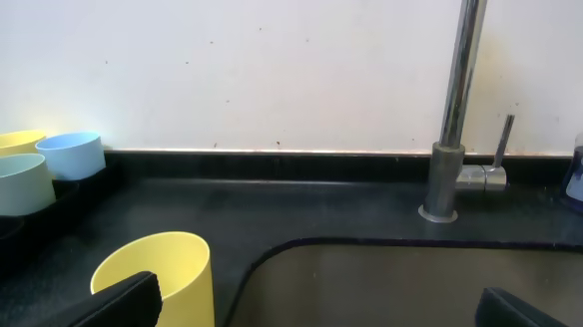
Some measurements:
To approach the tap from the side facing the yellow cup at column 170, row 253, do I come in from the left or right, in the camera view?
left
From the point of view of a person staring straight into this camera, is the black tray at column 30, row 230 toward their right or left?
right
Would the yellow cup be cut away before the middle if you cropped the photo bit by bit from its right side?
no
